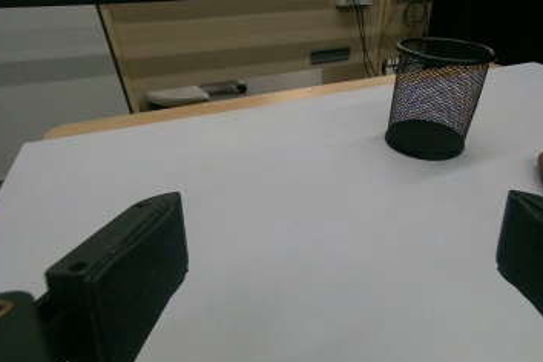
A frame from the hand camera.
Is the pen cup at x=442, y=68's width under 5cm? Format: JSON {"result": false}
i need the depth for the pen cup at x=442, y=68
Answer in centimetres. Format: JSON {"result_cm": 28.3}
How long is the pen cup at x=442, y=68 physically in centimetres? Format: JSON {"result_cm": 12.5}
